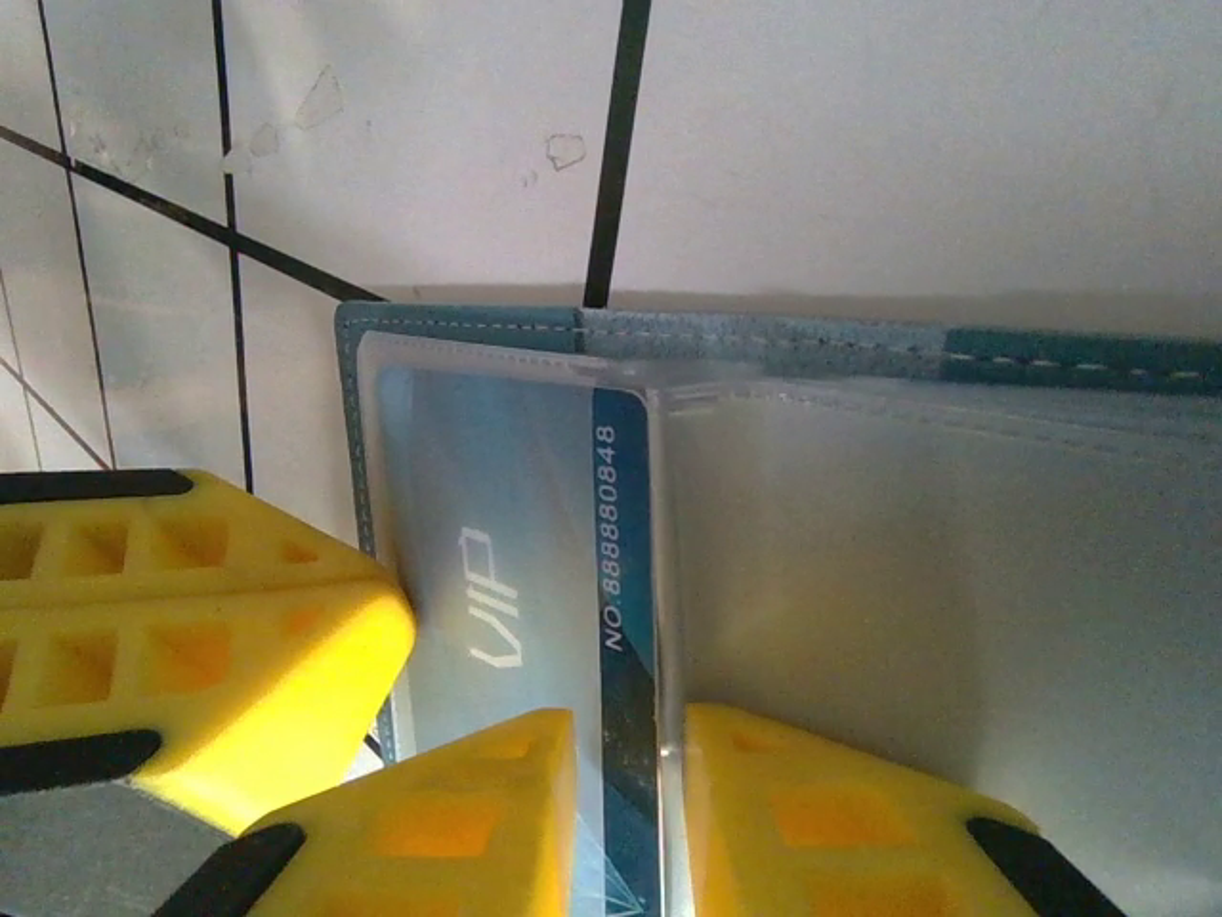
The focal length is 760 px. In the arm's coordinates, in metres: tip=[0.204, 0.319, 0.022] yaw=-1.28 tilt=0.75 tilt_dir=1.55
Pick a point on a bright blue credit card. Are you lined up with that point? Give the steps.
Bright blue credit card: pixel (520, 478)
Going straight down, the gripper lands at: (638, 737)
Gap right in the image ≈ -0.019 m
Gap up in the image ≈ 0.030 m
Image right, in the arm's axes = (cos(yaw), sin(yaw)) = (cos(-1.28), sin(-1.28)) = (0.287, -0.958)
Image up, in the arm's axes = (-sin(yaw), cos(yaw)) = (0.958, 0.287)
Move = gap right × image right + gap up × image up = -0.019 × (0.287, -0.958) + 0.030 × (0.958, 0.287) = (0.023, 0.027) m
New position = tip + move = (0.204, 0.319) + (0.023, 0.027) = (0.227, 0.346) m
Length of the move = √(0.023² + 0.027²) = 0.035 m
Lined up (within 0.02 m)? 0.035 ≥ 0.02, so no
